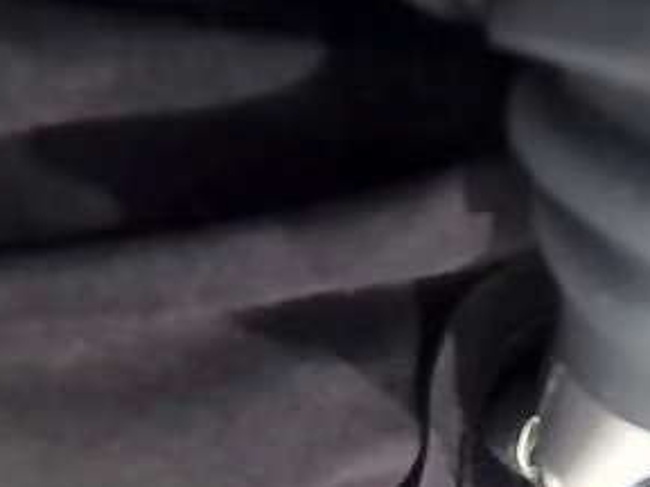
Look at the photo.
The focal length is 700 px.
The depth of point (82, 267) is 8 cm.
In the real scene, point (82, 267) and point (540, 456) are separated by 6 cm, point to point.
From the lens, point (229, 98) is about 9 cm away.
